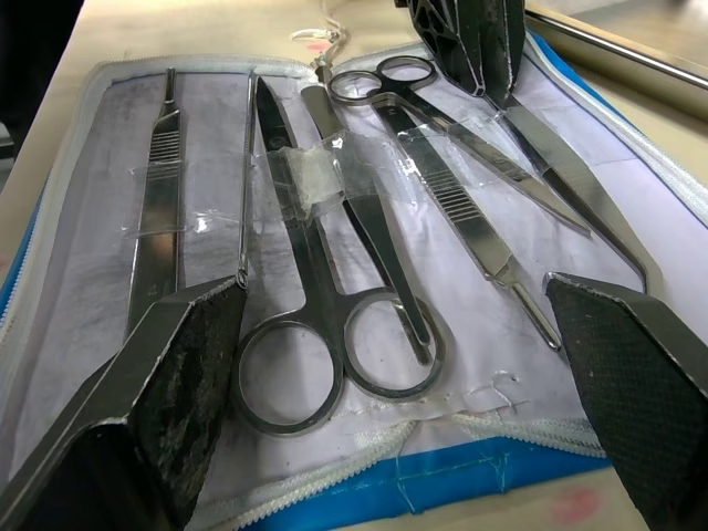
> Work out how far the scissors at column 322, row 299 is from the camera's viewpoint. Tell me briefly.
10.4 centimetres from the camera.
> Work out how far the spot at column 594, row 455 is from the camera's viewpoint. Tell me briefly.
8.0 centimetres from the camera.
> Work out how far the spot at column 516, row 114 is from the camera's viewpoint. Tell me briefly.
15.4 centimetres from the camera.
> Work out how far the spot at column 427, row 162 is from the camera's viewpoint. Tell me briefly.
13.7 centimetres from the camera.
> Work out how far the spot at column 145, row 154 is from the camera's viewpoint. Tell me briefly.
13.9 centimetres from the camera.
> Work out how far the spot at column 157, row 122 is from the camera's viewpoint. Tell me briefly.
15.3 centimetres from the camera.
